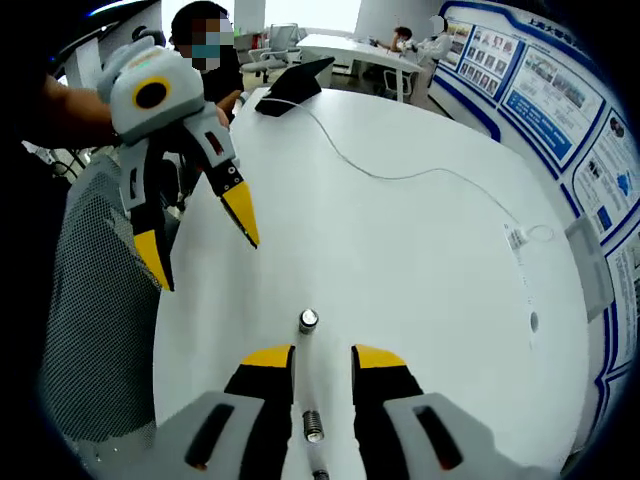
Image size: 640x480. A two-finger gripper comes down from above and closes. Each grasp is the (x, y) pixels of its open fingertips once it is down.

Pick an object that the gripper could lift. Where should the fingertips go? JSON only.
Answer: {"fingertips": [[288, 321], [326, 325]]}

